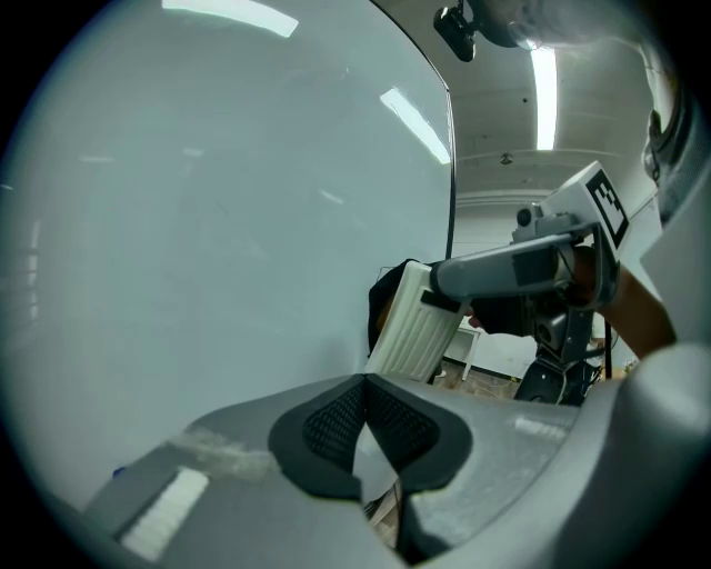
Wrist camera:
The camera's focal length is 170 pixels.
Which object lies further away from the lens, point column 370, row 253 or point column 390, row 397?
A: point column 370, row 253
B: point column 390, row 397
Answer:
A
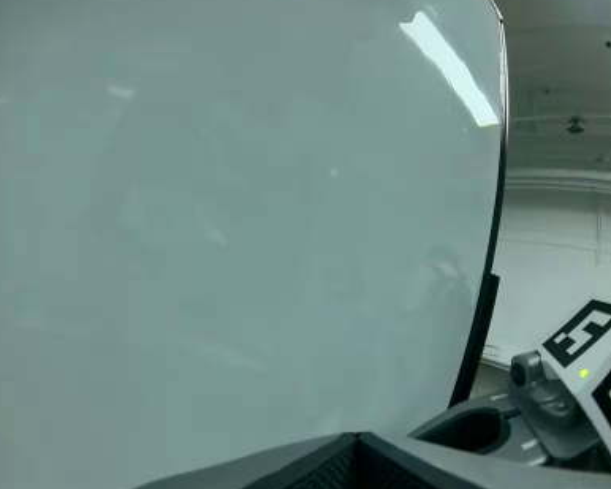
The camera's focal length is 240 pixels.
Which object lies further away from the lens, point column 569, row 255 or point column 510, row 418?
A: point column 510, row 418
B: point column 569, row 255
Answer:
B
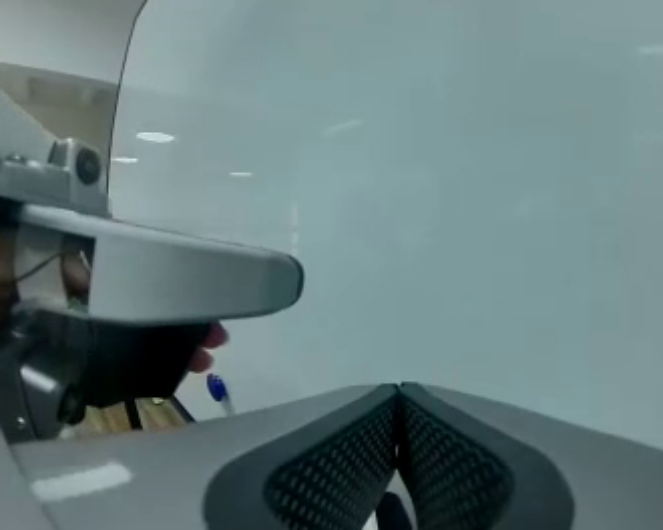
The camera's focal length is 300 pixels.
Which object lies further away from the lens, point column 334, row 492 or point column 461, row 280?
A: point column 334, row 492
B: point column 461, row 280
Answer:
B
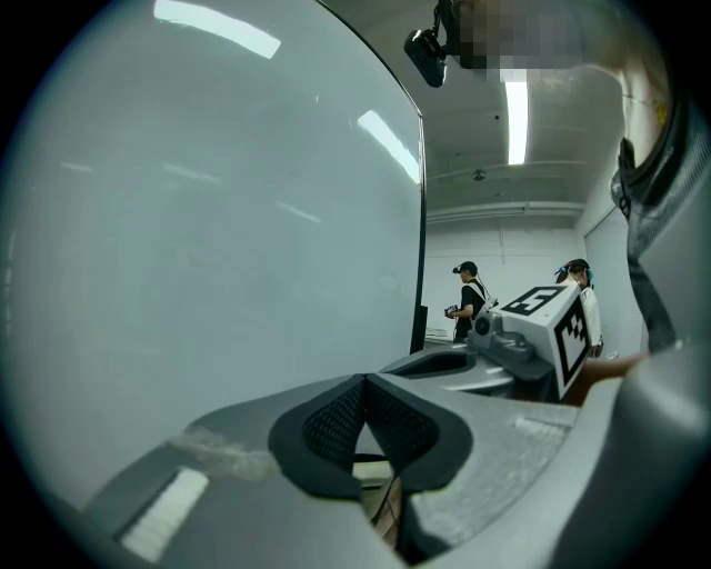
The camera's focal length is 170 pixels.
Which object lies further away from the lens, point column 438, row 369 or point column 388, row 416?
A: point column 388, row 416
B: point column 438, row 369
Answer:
B
